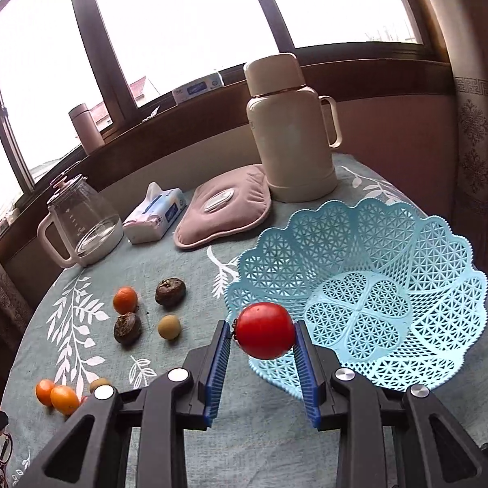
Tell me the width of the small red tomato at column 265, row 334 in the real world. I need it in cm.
3 cm
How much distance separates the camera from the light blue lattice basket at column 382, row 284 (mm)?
I'd estimate 227 mm.
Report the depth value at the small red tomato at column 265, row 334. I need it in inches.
That's 5 in.
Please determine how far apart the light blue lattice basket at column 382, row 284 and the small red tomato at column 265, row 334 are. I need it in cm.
~17 cm
